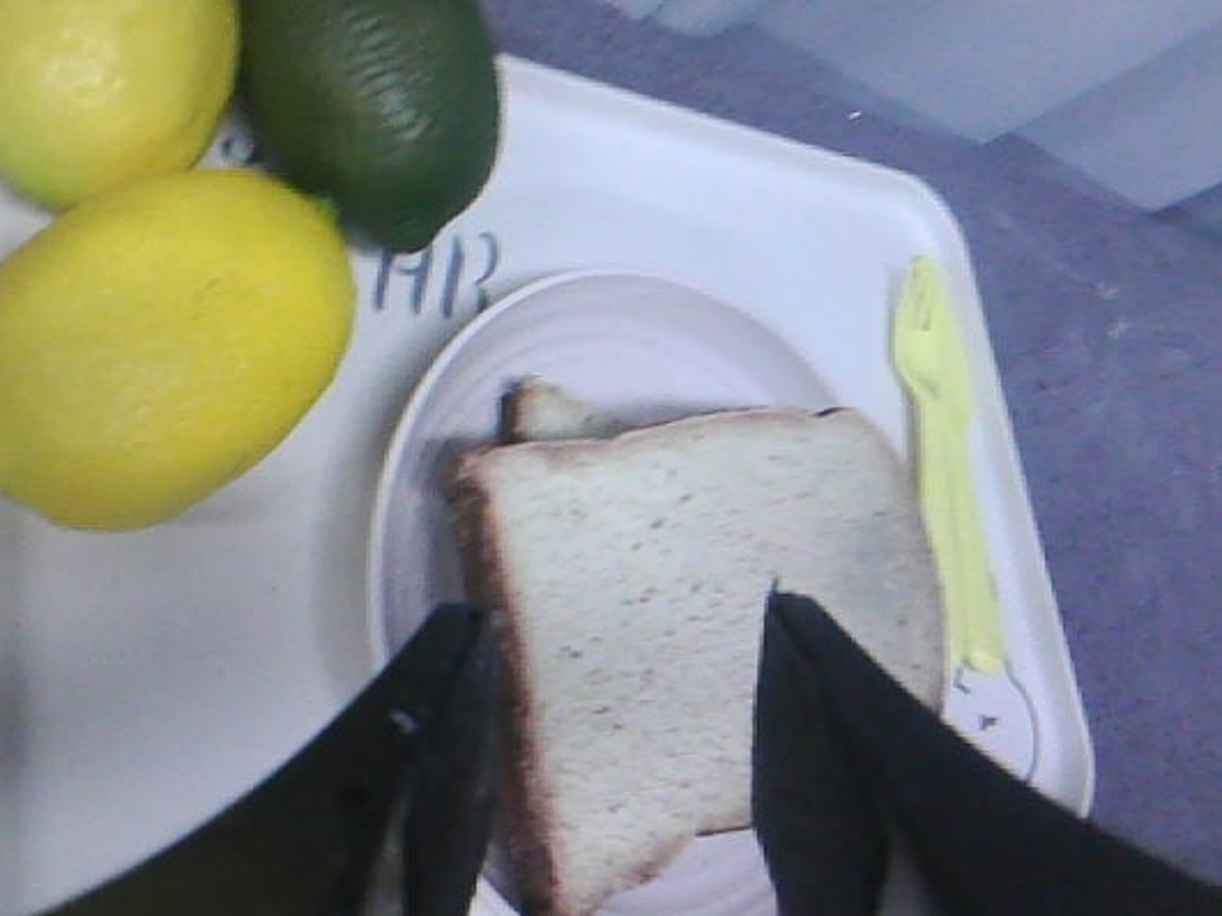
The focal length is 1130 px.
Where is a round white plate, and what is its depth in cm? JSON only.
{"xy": [645, 346], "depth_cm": 35.9}
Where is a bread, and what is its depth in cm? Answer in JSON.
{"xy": [629, 553], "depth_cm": 27.3}
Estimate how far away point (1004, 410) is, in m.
0.455
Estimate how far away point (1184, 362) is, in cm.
59.4
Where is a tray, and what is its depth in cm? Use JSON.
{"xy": [127, 677], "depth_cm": 24.2}
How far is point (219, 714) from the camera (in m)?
0.252
